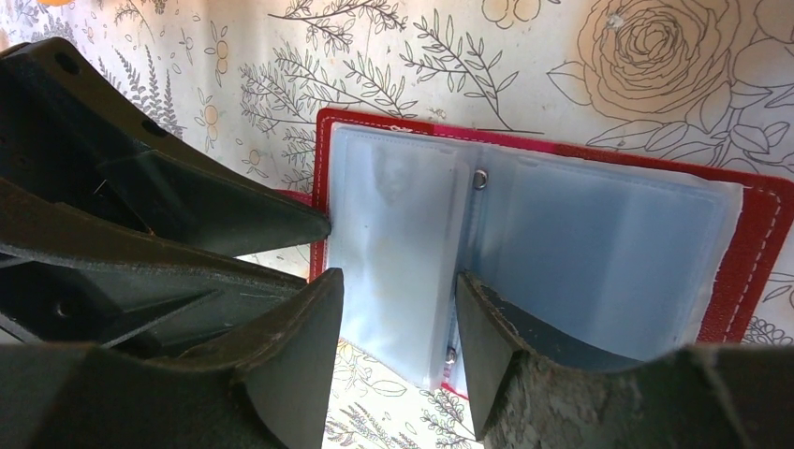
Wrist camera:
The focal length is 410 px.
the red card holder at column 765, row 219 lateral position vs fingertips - right: 3.7 in
